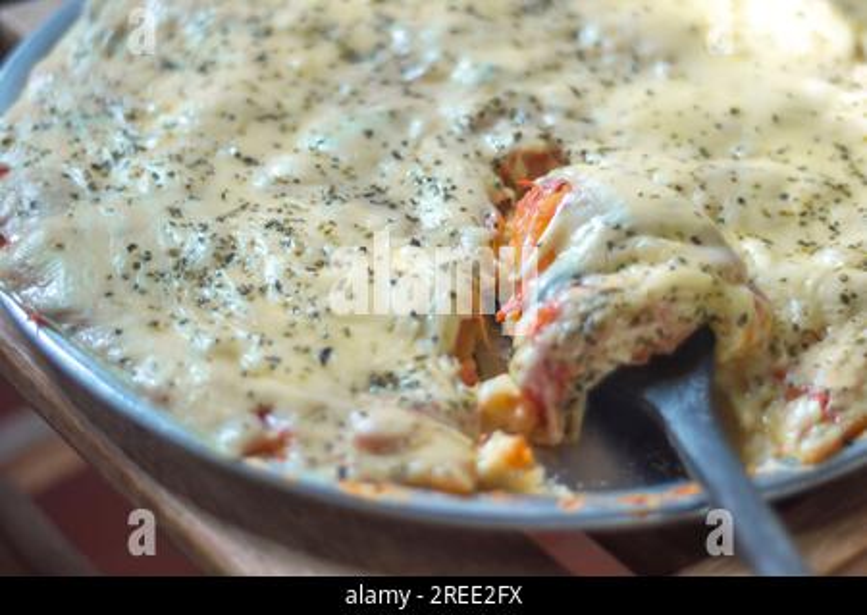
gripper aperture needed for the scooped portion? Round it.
Approximately 8 cm
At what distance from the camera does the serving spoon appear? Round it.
Approximately 52 cm
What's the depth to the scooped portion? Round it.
Approximately 56 cm
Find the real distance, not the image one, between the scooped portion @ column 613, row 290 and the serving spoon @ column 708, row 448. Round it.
Approximately 6 cm
